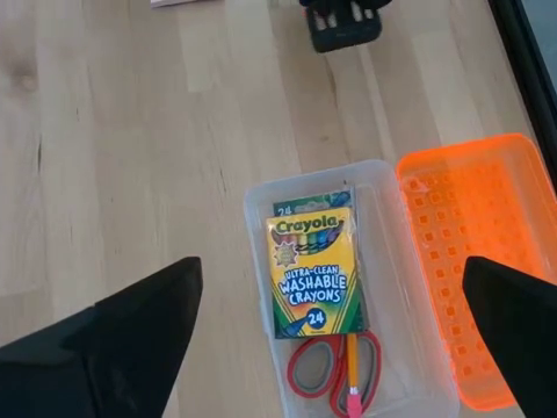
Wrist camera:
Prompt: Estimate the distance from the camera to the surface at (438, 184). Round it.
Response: 0.35 meters

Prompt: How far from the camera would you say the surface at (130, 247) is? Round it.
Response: 0.34 meters

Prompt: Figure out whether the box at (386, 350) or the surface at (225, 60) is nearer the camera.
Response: The box at (386, 350)

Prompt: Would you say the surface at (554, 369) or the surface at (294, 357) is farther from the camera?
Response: The surface at (294, 357)

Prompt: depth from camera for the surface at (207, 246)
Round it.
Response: 0.34 meters

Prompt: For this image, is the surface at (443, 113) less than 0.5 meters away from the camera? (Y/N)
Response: Y

